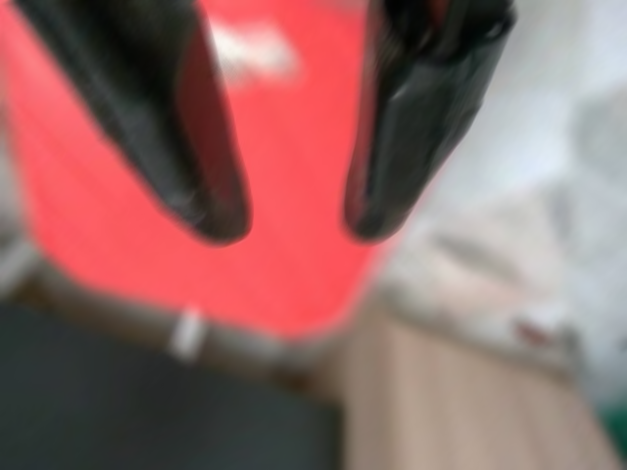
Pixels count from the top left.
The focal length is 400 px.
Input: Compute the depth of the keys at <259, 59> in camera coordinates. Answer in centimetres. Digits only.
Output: 18.9
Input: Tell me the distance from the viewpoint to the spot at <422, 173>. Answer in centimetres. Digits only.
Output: 6.6
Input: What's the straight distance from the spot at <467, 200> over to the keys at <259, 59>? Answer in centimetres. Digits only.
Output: 64.0
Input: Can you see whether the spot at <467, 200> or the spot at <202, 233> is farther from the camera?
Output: spot at <467, 200>
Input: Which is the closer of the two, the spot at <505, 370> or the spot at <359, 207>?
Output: spot at <359, 207>
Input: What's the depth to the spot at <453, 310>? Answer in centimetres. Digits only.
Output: 92.4
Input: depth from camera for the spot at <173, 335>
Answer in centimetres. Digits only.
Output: 99.6
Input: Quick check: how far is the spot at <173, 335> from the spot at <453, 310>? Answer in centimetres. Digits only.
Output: 69.6
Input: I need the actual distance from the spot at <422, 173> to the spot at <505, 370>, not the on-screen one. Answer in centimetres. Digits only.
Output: 95.7
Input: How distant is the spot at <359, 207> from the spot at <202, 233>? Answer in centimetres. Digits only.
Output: 3.5
